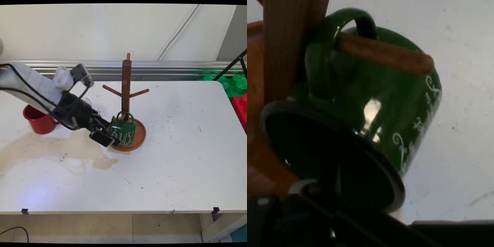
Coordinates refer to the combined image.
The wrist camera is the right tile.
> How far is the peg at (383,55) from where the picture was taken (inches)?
It's about 6.7 inches away.
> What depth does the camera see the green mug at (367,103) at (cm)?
The green mug at (367,103) sits about 19.3 centimeters away.
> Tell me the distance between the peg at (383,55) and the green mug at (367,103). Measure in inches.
Estimated: 1.3 inches.
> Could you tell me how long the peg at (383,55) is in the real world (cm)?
It comes to about 4.5 centimeters.
